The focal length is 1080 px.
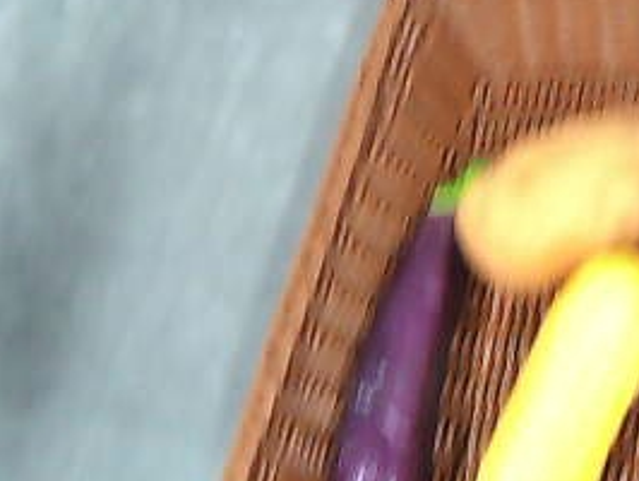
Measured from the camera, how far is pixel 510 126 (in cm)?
51.3

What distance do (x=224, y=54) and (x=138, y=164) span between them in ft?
0.245

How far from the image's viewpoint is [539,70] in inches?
20.30

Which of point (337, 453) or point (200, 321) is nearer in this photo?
point (337, 453)

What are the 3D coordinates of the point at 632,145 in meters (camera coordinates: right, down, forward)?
(0.121, -0.036, 0.421)

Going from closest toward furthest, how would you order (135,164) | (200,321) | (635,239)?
1. (635,239)
2. (200,321)
3. (135,164)

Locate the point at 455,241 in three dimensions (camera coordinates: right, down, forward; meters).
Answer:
(0.057, 0.000, 0.453)

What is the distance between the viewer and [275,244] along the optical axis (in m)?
0.528

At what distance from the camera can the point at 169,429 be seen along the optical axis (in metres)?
0.502

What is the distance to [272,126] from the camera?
0.559m

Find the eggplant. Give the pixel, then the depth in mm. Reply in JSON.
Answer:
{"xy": [392, 383], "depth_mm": 421}

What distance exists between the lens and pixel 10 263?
1.881ft

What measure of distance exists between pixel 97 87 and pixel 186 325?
158 millimetres

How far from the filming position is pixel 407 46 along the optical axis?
489 mm

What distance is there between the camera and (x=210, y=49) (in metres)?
0.594

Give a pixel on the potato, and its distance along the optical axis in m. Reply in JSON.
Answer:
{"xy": [572, 198], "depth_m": 0.416}

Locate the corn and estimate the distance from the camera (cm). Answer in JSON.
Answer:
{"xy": [568, 414], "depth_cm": 39.6}

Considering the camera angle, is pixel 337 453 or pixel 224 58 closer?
pixel 337 453

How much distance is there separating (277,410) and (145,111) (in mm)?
226
